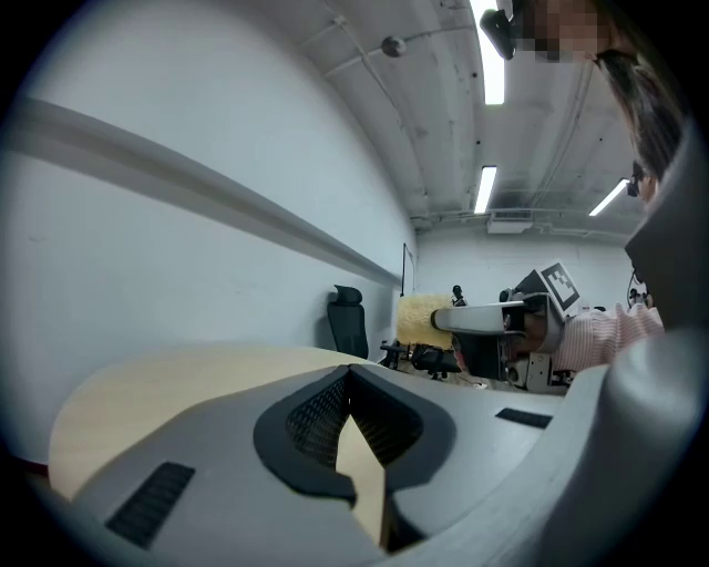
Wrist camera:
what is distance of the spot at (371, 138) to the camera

about 1.74 m

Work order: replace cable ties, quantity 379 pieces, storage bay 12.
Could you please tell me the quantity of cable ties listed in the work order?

The work order lists 379 pieces.

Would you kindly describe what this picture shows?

A wide-angle view from a grey gripper with dark jaws shows a light wooden tabletop, a white-walled room with a black office chair, and another gripper device holding a pale yellow, spongy-looking object, with a person partly visible at the right.

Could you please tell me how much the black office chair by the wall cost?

I'm sorry, but the photo can't show what the chair cost.

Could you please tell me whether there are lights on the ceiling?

Yes, there are.

